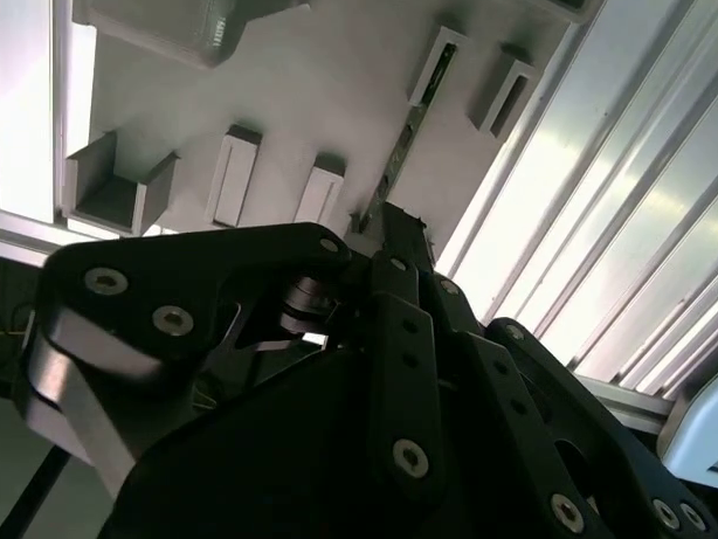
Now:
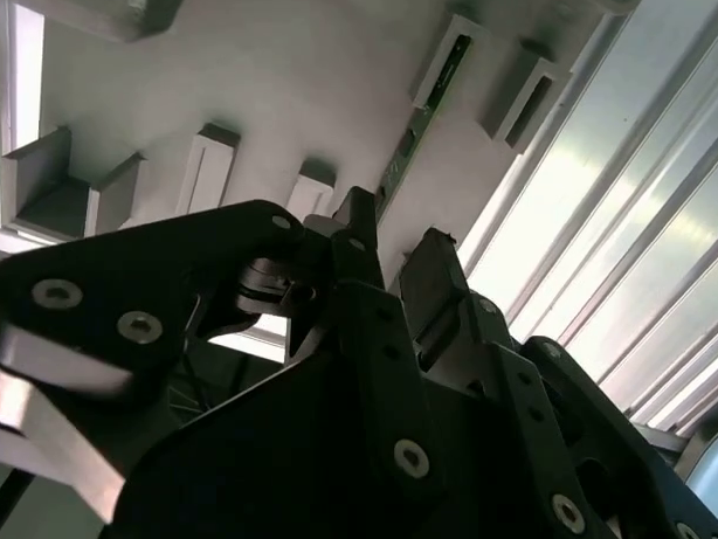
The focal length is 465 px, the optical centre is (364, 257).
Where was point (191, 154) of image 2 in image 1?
[220, 153]
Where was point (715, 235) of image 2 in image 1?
[686, 207]
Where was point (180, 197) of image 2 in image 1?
[211, 190]
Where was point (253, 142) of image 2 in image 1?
[273, 140]
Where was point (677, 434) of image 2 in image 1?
[664, 397]
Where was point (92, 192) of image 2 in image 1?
[141, 186]
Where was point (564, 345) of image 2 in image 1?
[555, 315]
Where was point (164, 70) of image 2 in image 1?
[196, 81]
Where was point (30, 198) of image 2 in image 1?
[86, 193]
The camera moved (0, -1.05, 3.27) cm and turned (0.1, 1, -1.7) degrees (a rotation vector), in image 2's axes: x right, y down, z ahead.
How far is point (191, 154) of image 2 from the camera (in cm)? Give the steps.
In image 1: (220, 153)
Lens distortion: small
Without the rotation = (220, 153) rotated by (-0.1, -1, 1.7) degrees = (214, 149)
Parallax in x = 214 - 191 = 23 px
Pixels from centre = 214 - 364 = -150 px
Depth = (focal length × move right - pixels from centre × move ahead) / parallax = (465 × 0 - (-150) × 3.27) / 23 = (0 - (-490.5)) / 23 = 490.5 / 23 = 21.3 cm
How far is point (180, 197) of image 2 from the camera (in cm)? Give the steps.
In image 1: (211, 190)
Lens distortion: small
Without the rotation = (211, 190) rotated by (-0.1, -1, 1.7) degrees = (204, 186)
Parallax in x = 204 - 180 = 24 px
Pixels from centre = 204 - 364 = -160 px
Depth = (focal length × move right - pixels from centre × move ahead) / parallax = (465 × 0 - (-160) × 3.27) / 24 = (0 - (-523.2)) / 24 = 523.2 / 24 = 21.8 cm
